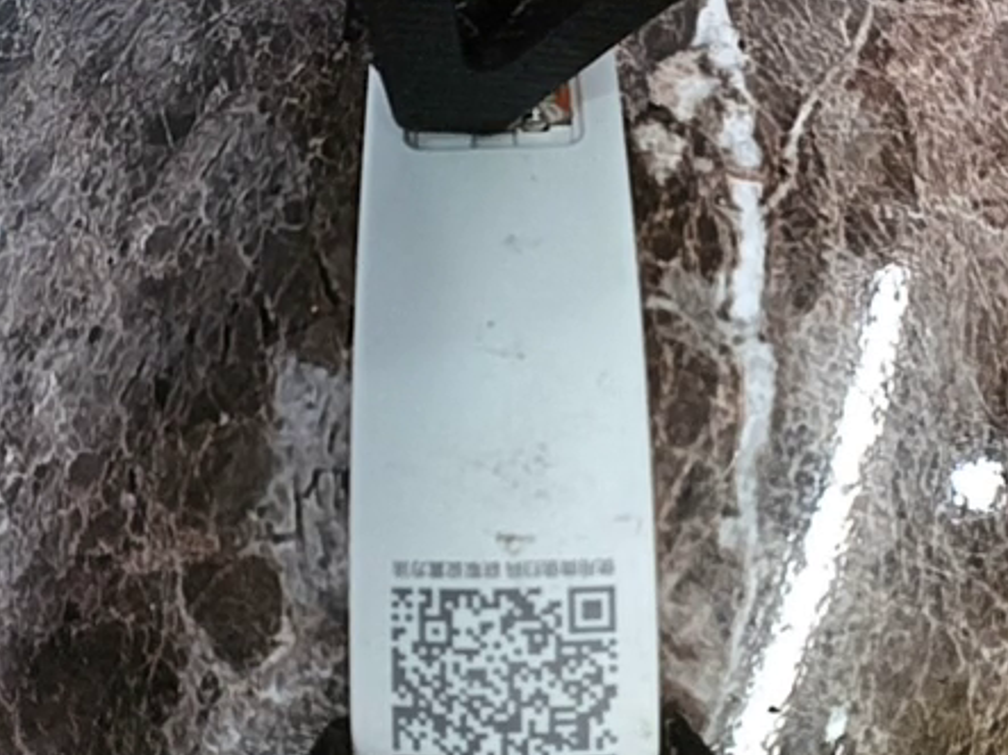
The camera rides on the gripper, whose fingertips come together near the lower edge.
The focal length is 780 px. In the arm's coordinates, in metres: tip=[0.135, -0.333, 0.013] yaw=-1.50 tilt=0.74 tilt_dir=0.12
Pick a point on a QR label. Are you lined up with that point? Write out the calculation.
QR label: pixel (501, 669)
Spot straight below the gripper: (509, 750)
Offset right in the image: about 0.000 m
Offset up in the image: about 0.013 m
Image right, in the arm's axes = (cos(yaw), sin(yaw)) = (cos(-1.50), sin(-1.50)) = (0.071, -0.997)
Image up, in the arm's axes = (-sin(yaw), cos(yaw)) = (0.997, 0.071)
Move = offset right * image right + offset up * image up = 0.000 * (0.071, -0.997) + 0.013 * (0.997, 0.071) = (0.013, 0.001) m
New position = tip + move = (0.135, -0.333) + (0.013, 0.001) = (0.148, -0.332) m
Distance to move = sqrt(0.013^2 + 0.001^2) = 0.013 m
Lined up (within 0.02 m)? 0.013 < 0.02, so yes
